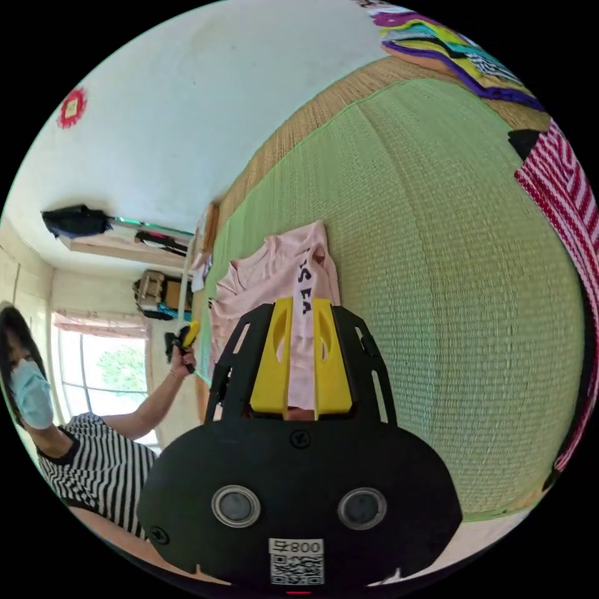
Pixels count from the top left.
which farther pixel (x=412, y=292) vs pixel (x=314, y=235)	Pixel (x=314, y=235).
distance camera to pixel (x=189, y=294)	216 centimetres.
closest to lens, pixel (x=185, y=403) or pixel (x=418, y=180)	Pixel (x=418, y=180).
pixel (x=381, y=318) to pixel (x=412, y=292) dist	4 centimetres.
